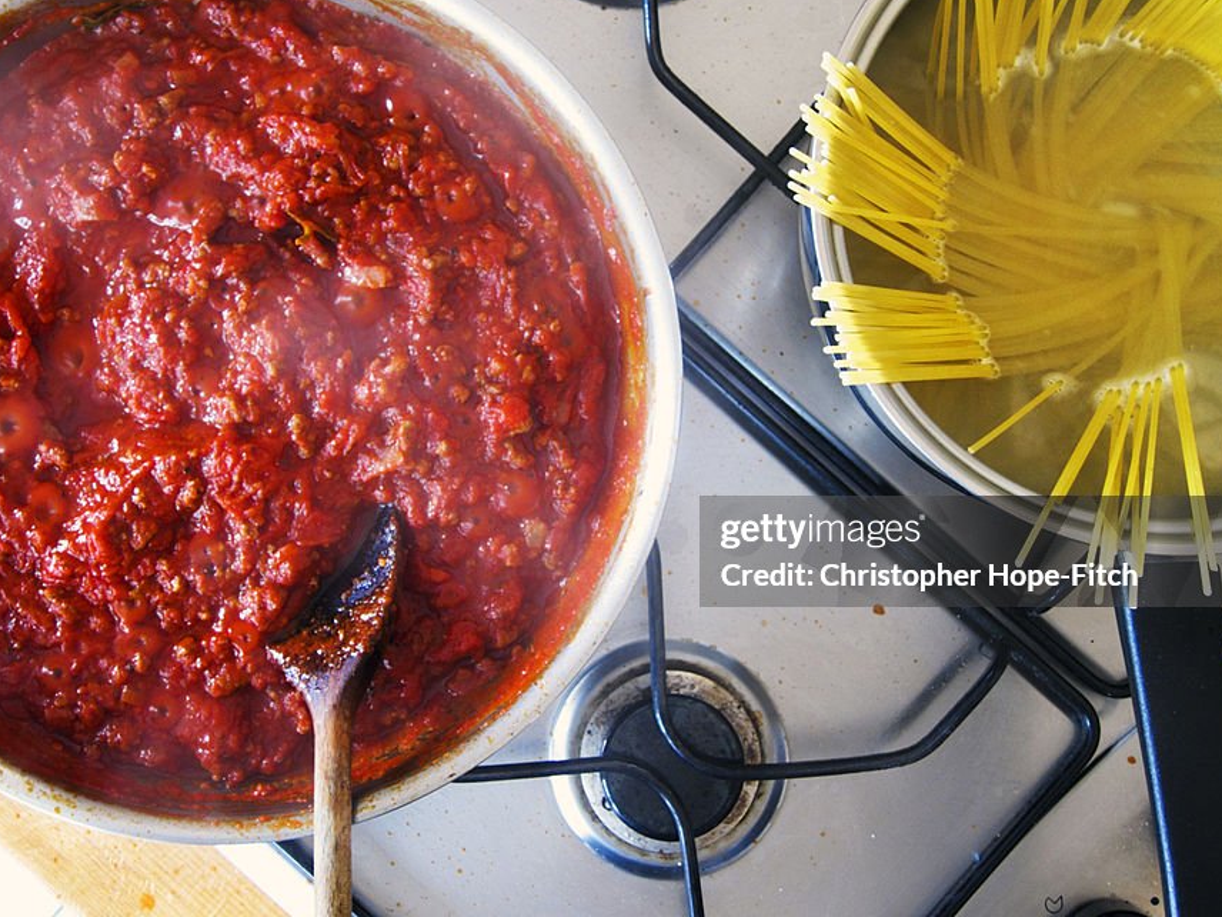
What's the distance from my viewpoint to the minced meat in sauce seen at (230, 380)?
50.2 centimeters
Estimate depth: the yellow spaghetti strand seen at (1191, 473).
50.1 centimeters
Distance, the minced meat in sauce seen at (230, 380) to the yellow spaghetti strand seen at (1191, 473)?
28.2 centimeters
